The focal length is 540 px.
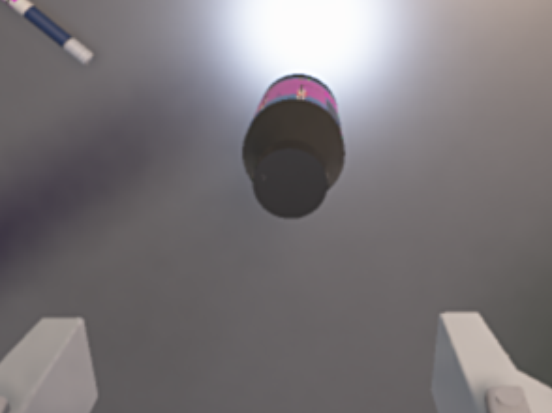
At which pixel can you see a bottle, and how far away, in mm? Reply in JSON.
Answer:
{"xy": [293, 158], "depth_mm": 210}

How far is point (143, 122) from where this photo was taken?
0.344 m

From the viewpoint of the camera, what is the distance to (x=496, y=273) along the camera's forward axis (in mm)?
368

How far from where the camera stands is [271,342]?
40.2cm

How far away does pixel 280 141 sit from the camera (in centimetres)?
22.0

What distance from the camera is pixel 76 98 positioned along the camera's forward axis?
1.118 feet

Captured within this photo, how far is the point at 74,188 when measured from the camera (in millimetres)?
364

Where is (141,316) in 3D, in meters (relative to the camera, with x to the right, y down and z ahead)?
(-0.095, 0.079, 0.400)

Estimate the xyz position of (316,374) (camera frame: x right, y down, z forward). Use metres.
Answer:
(0.032, 0.128, 0.411)

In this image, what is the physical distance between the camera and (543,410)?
0.091 m

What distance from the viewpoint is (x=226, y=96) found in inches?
13.12
